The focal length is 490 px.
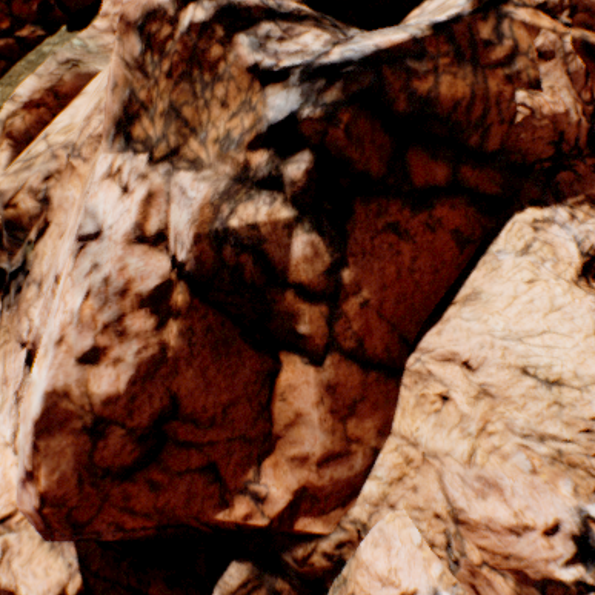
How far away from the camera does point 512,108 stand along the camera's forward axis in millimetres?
8286

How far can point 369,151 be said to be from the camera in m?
7.68

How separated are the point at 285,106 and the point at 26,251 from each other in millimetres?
11155

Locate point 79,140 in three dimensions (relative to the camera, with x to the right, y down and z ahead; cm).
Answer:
(-645, -464, 1369)

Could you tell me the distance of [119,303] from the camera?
8174 mm

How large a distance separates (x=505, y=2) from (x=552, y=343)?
19.3ft

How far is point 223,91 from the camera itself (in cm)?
793

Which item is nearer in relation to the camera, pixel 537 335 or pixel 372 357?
pixel 537 335

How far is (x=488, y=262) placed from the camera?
8340 millimetres

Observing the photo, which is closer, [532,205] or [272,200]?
[272,200]

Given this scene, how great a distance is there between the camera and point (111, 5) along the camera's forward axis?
63.0ft

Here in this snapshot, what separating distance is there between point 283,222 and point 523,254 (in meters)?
3.87

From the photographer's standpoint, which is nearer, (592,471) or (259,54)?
(592,471)

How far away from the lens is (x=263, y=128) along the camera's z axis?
7.73 m

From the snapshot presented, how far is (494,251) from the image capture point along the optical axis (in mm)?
8407

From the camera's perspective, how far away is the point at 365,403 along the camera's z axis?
839cm

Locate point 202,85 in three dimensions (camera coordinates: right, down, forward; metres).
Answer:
(-1.65, -3.67, 8.04)

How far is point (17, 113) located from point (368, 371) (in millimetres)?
16513

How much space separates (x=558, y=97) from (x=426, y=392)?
556 centimetres

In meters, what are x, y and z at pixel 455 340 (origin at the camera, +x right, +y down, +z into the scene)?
(2.38, 0.61, 7.79)

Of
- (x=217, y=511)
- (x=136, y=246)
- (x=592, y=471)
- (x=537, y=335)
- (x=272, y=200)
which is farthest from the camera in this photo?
(x=217, y=511)

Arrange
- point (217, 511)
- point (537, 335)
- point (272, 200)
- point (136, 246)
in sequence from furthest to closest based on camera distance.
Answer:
point (217, 511)
point (136, 246)
point (272, 200)
point (537, 335)

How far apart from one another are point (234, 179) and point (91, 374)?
3.97m
